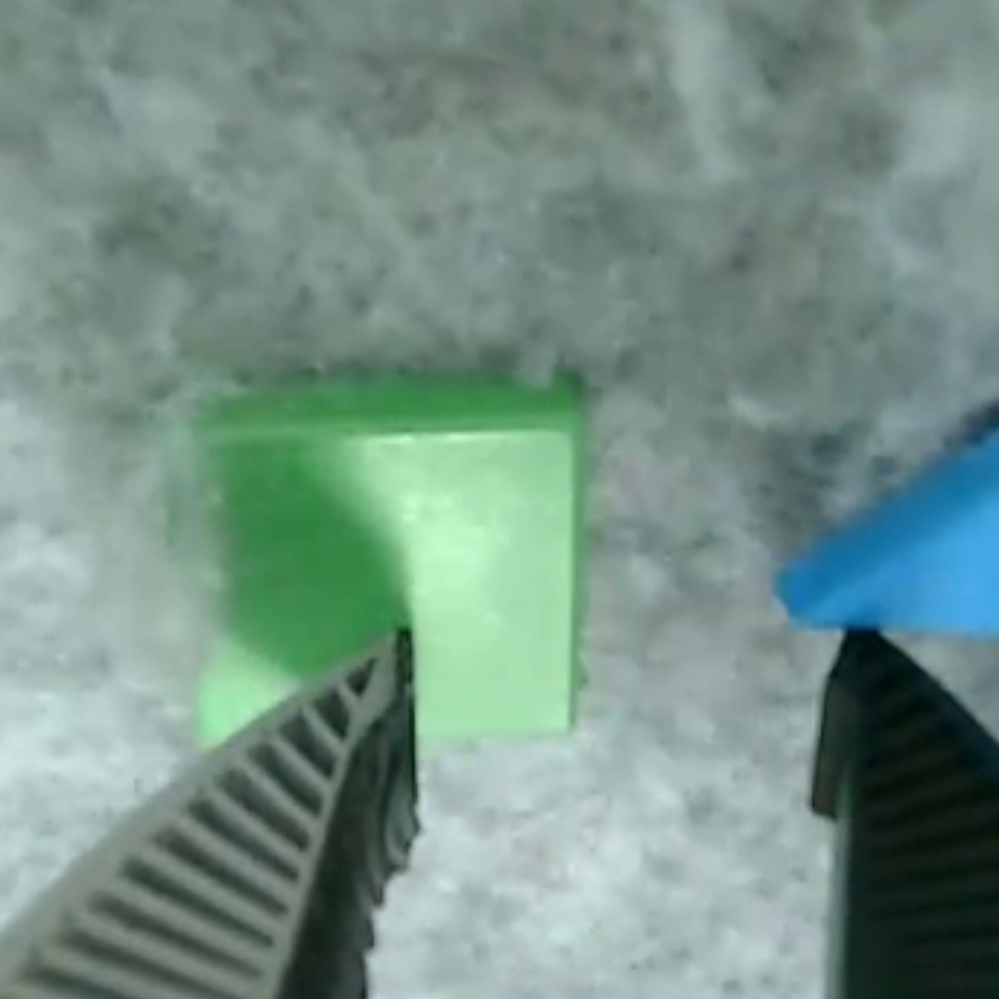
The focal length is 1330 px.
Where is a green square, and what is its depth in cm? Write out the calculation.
Pixel: (375, 503)
Endpoints: (221, 561), (581, 557)
Size in the image = √((581 − 221)² + (561 − 557)²) = 360 px
True size ≈ 2.9 cm
Distance from the camera = focal length × true size / size in the image = 1330 × 2.9 / 360 = 10.7 cm
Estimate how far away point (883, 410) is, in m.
0.11
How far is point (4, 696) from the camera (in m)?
0.12
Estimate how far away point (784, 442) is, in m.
0.11
